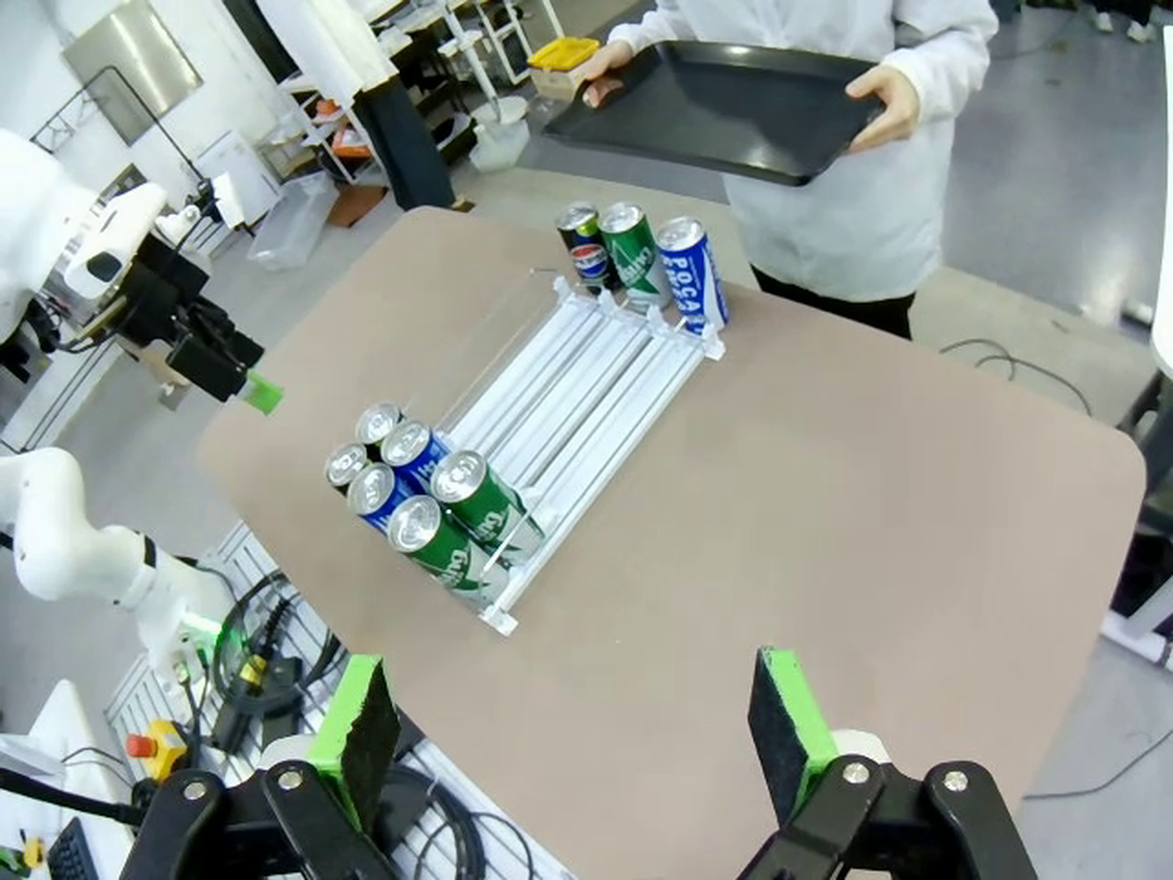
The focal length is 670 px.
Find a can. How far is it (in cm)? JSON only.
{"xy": [682, 239], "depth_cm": 63.6}
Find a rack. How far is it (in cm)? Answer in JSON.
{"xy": [572, 398], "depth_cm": 74.0}
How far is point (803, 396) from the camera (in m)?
0.642
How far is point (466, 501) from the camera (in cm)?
53.9
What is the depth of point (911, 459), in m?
0.566
